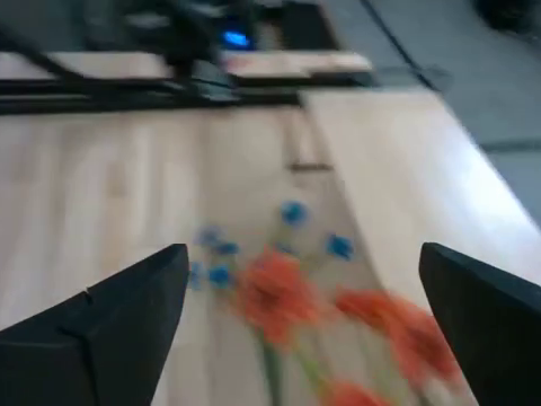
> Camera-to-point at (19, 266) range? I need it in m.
~0.45m
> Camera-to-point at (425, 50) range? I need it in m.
~2.65m
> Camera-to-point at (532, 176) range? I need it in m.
~1.92m
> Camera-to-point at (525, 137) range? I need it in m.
~2.14m
